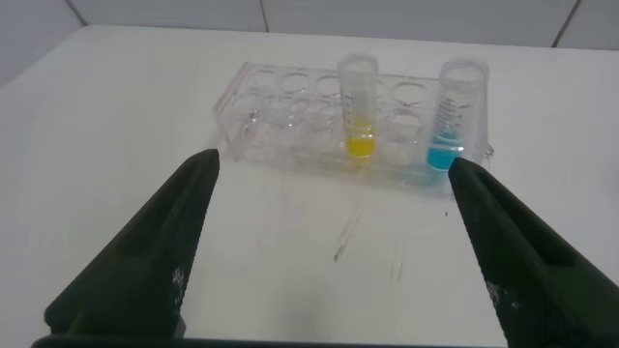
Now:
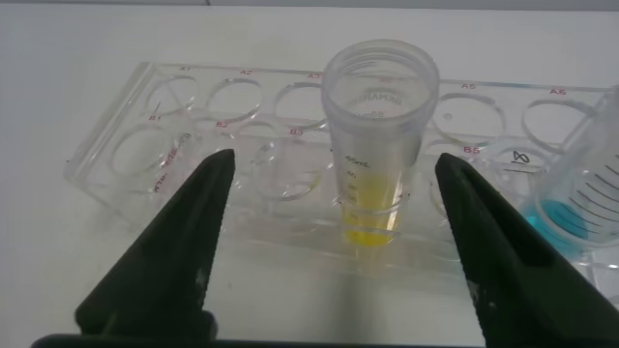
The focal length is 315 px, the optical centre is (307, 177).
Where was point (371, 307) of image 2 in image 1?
[356, 198]
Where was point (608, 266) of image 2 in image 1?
hidden
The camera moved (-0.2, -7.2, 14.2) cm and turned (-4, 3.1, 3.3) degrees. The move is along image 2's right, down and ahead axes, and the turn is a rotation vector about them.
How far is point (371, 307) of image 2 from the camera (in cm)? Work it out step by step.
Same point in image 1: (356, 198)
Lens distortion: small
Without the rotation = (356, 198) rotated by (4, -3.1, -3.3) degrees = (339, 174)
Shift in y = 174 - 307 = -133 px
Pixels from centre = 174 - 177 = -3 px
Depth = (focal length · move down - pixels from centre · move ahead) / shift = (315 · (-7.2) - (-3) · 14.2) / (-133) = (-2268 - (-42.6)) / (-133) = -2225.4 / (-133) = 16.7 cm
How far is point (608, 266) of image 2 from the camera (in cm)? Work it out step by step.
Same point in image 1: hidden, so can't triangulate
Estimated depth ≈ 16.5 cm
